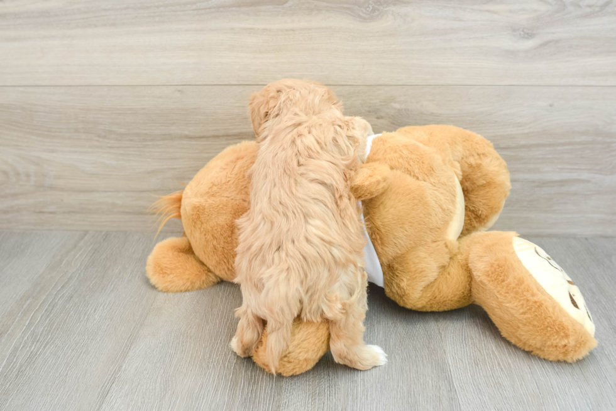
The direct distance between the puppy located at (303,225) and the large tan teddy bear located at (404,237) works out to 4.9 in.
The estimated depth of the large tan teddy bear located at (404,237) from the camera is 25.6 in.
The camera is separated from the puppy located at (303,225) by 23.2 in.
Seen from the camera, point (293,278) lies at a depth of 22.7 in.
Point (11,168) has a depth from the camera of 35.1 in.
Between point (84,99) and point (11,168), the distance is 6.6 in.
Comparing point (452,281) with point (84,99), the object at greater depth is point (84,99).
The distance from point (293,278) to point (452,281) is 7.8 in.
